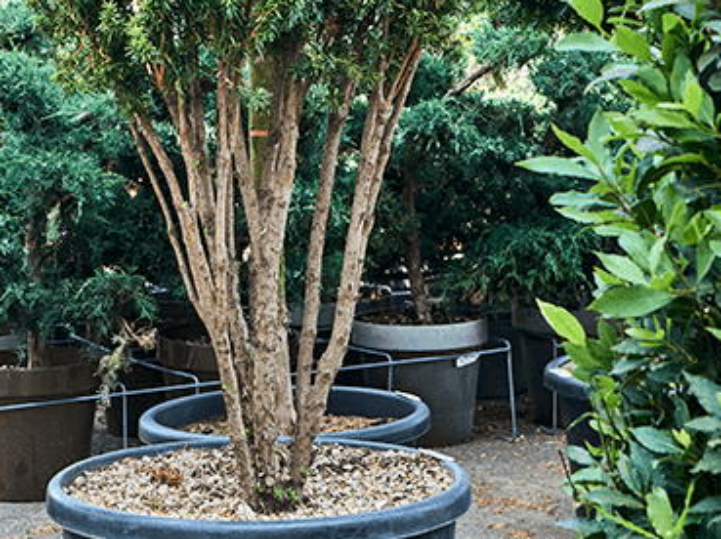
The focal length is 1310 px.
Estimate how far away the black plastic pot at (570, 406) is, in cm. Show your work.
Endpoints: (561, 355), (594, 446)
Actual span ≈ 39.7 cm
Span in the image = √((594 - 561)² + (446 - 355)²) = 97 px
Depth = focal length × actual span / span in the image = 1310 × 39.7 / 97 = 536.2 cm
